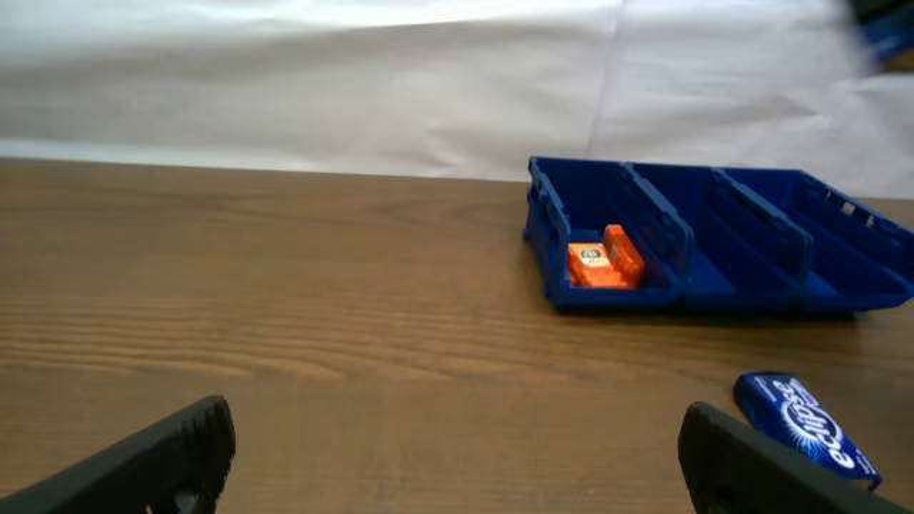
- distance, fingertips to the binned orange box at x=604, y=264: 32.8 centimeters
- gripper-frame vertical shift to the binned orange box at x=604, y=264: 10.7 centimeters down
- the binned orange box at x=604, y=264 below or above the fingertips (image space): above
